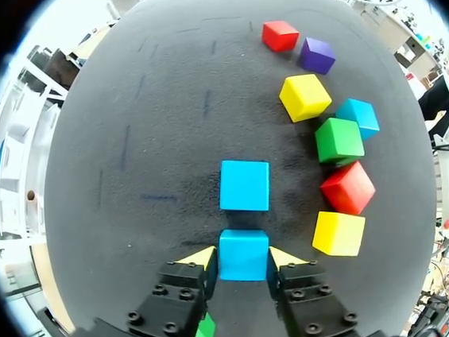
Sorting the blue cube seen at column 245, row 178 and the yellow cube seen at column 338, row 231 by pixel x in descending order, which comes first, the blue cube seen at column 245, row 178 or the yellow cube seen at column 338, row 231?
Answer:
The yellow cube.
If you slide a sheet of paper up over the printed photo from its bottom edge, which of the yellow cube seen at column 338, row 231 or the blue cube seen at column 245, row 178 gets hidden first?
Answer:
The yellow cube.
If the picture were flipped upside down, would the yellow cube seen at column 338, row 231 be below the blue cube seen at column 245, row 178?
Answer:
No.
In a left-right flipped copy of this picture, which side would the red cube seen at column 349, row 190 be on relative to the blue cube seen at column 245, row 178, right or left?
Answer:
Left.
